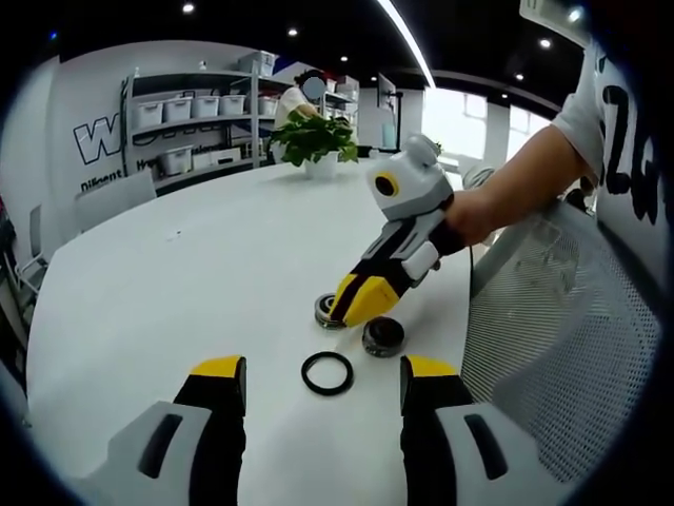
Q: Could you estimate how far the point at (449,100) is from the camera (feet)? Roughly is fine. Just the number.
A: 13
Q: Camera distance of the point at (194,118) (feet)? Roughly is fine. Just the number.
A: 5
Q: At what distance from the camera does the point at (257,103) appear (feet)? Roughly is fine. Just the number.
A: 7
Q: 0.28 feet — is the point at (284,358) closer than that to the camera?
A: Nope.
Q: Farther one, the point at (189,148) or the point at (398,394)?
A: point at (189,148)
